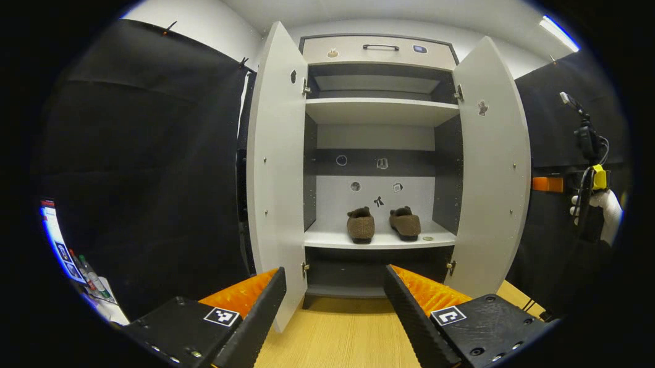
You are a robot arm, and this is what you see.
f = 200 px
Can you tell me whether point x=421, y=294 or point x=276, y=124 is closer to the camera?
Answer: Point x=421, y=294
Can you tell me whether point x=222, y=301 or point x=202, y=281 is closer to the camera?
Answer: Point x=222, y=301
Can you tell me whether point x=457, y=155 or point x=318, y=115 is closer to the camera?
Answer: Point x=457, y=155
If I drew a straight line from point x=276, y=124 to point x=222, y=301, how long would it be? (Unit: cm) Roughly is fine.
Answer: ~38 cm
